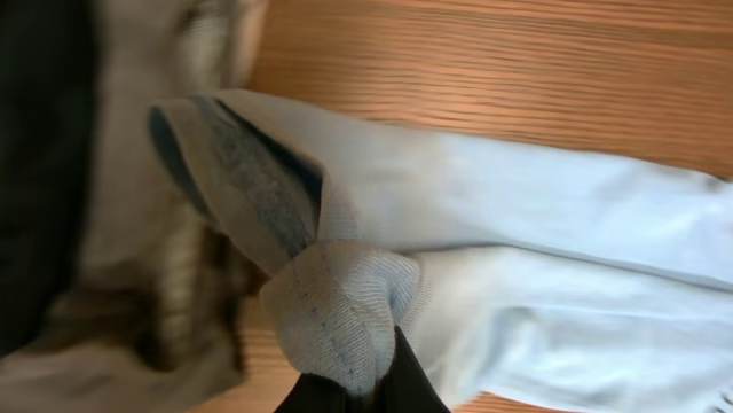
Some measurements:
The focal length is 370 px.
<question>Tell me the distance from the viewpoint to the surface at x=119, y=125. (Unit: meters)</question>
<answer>0.157 meters.</answer>
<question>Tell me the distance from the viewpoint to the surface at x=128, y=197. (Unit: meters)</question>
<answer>0.164 meters.</answer>
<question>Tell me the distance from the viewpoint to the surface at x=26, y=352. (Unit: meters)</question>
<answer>0.148 meters.</answer>
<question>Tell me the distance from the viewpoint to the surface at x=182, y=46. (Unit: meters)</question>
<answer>0.145 meters.</answer>
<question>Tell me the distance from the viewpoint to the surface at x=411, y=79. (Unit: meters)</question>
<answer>0.232 meters.</answer>
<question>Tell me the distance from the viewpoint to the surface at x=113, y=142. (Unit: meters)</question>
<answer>0.158 meters.</answer>
